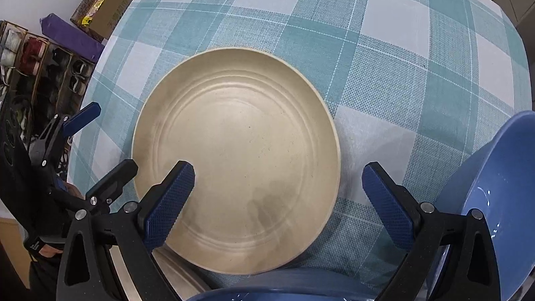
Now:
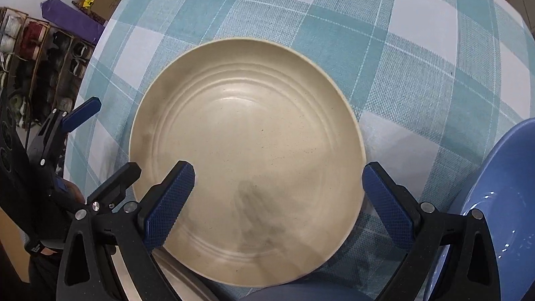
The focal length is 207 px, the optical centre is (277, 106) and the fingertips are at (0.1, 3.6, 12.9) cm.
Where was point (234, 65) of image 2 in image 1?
[225, 72]
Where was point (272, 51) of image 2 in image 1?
[257, 58]
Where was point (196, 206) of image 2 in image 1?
[194, 201]
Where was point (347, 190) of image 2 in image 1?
[326, 176]
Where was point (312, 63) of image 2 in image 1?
[291, 67]
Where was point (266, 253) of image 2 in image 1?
[257, 241]
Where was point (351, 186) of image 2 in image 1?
[330, 173]
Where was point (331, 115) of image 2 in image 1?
[310, 111]
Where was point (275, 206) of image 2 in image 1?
[265, 198]
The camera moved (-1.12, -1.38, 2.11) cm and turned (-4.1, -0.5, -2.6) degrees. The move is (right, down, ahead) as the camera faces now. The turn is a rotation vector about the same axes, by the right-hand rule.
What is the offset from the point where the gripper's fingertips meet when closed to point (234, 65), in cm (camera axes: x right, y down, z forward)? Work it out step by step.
Same point in image 1: (225, 72)
Lens distortion: too large to triangulate
Depth ≈ 16.3 cm
Right of the camera = (x - centre x) · depth / focal length = (234 - 277) · 16.3 / 207 = -3.4 cm
Down from the camera = (y - centre y) · depth / focal length = (65 - 106) · 16.3 / 207 = -3.2 cm
Offset = (right, down, depth) - fingertips = (-3.4, -3.2, 16.3) - (0.1, 3.6, 12.9) = (-3.5, -6.8, 3.4) cm
Between the fingers? no
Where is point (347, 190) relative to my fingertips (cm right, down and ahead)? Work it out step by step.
Same point in image 1: (326, 176)
Lens distortion: too large to triangulate
Depth ≈ 12.3 cm
Right of the camera ≈ 4.6 cm
Down from the camera ≈ 5.6 cm
Offset = (right, down, depth) - fingertips = (4.6, 5.6, 12.3) - (0.1, 3.6, 12.9) = (4.5, 2.0, -0.6) cm
Between the fingers? maybe
